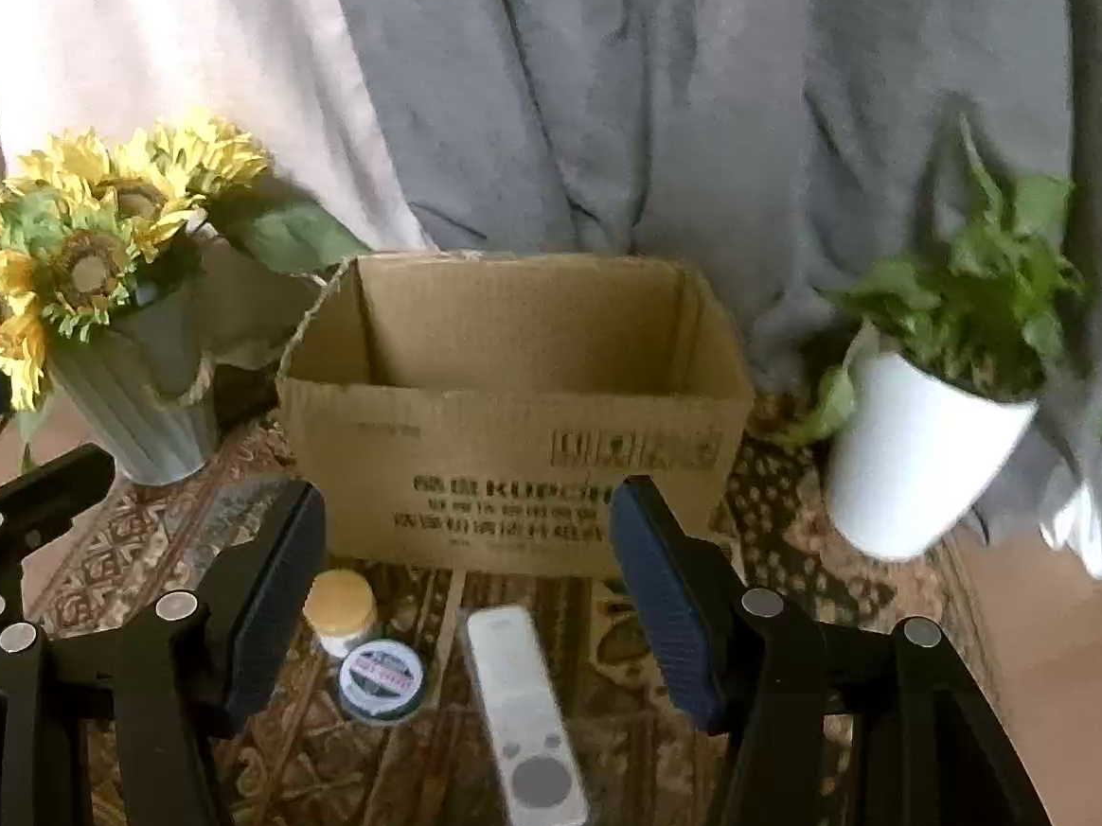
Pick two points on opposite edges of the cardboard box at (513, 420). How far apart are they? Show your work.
Actual size ≈ 19.7 cm
Edges: (511, 570), (516, 256)
Size in pixels = √((516 − 511)² + (570 − 256)²) = 314 px
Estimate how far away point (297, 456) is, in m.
0.296
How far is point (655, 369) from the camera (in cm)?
40.2
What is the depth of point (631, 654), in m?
0.285
